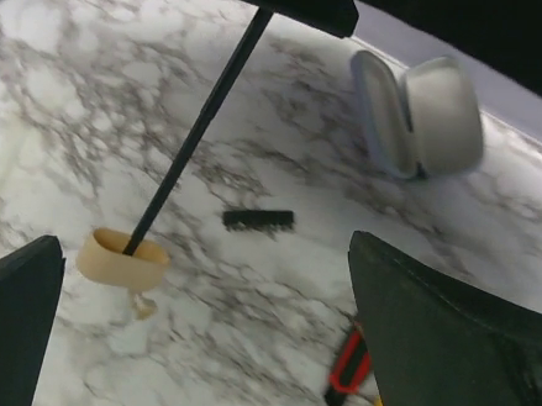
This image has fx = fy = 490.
**Question:** Along the gripper's forward direction, how far do the fingertips have left to the thin black shaft at <140, 233>?
**Answer:** roughly 8.7 cm

**Question:** Work out how far left or right the thin black shaft at <140, 233> is from the claw.
**Answer:** 4.5 cm left

